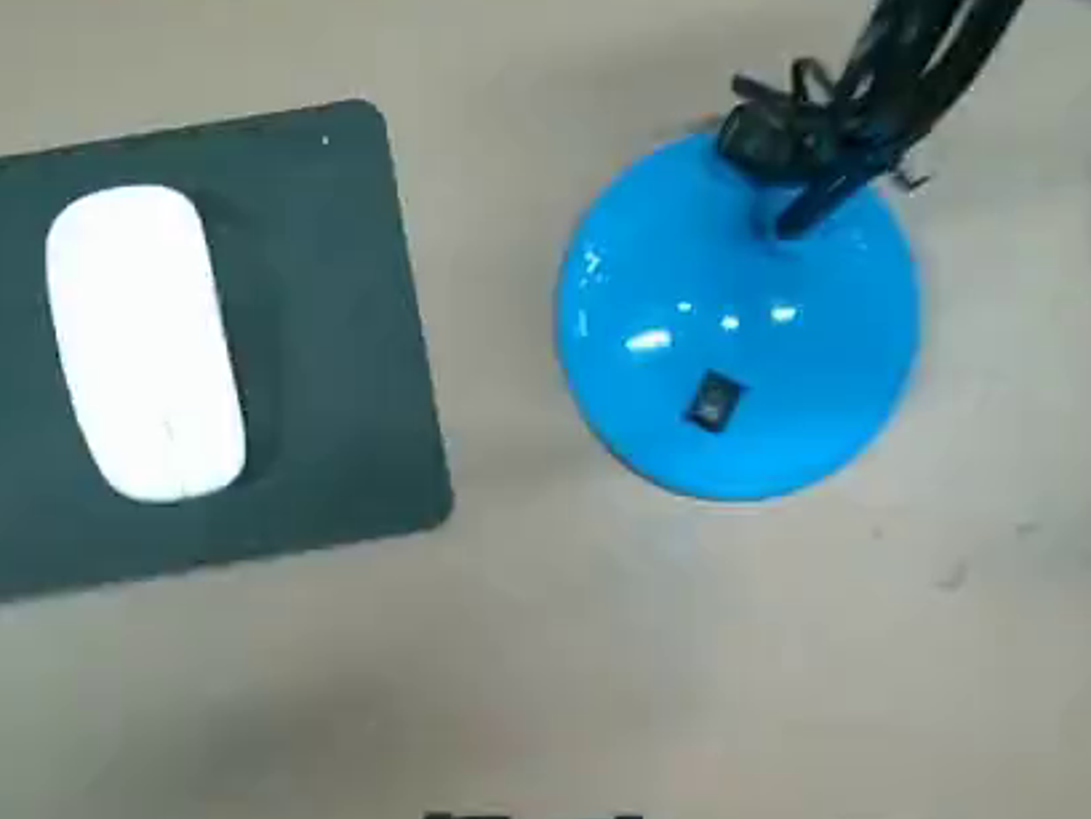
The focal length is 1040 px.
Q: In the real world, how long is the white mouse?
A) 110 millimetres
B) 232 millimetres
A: A
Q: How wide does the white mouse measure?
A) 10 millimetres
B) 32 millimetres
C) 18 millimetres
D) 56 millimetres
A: D
